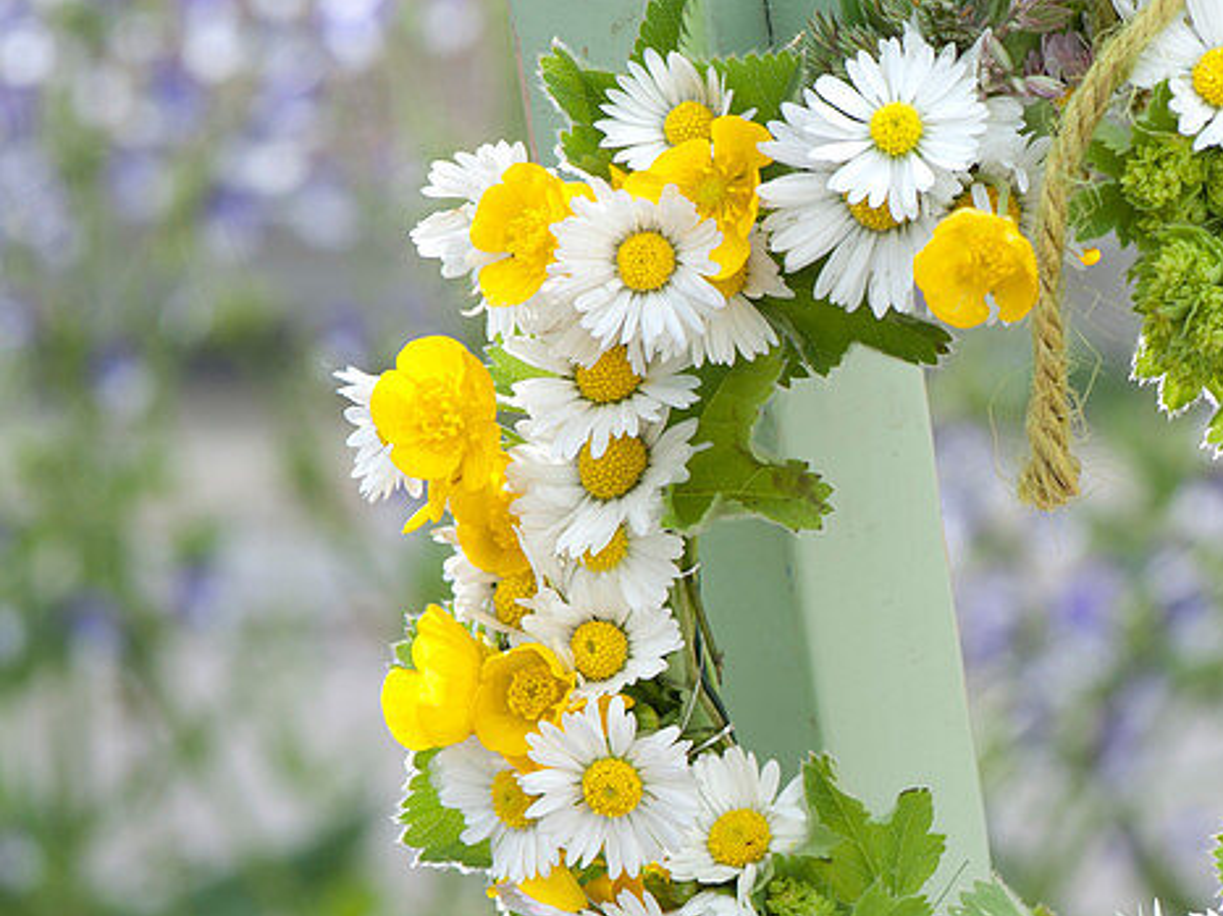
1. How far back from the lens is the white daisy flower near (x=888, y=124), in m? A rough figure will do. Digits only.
0.58
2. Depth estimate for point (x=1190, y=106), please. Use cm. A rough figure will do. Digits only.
57
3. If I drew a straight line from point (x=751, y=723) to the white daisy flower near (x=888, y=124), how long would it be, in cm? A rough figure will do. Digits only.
8
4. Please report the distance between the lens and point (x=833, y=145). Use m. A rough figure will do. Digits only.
0.58
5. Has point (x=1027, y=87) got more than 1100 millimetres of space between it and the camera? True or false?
False.
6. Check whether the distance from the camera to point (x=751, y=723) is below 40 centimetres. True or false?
False.
